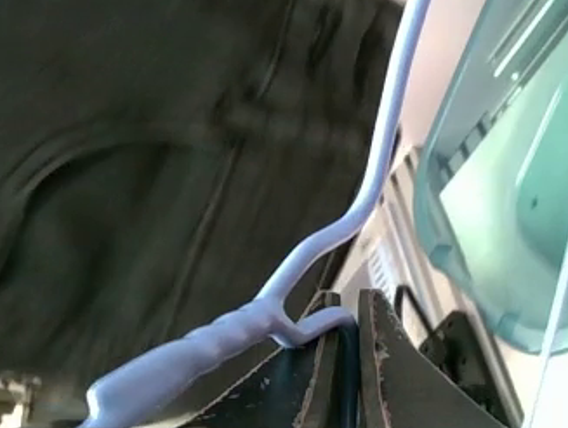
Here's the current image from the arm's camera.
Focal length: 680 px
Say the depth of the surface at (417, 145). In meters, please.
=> About 0.738 m from the camera.
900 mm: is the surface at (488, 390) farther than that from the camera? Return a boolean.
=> false
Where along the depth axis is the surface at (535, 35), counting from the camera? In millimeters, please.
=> Roughly 571 mm.
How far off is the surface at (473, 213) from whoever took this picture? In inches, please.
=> Looks like 23.9 in.
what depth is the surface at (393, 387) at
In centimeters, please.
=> Roughly 9.0 cm.
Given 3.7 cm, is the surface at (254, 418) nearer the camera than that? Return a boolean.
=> false
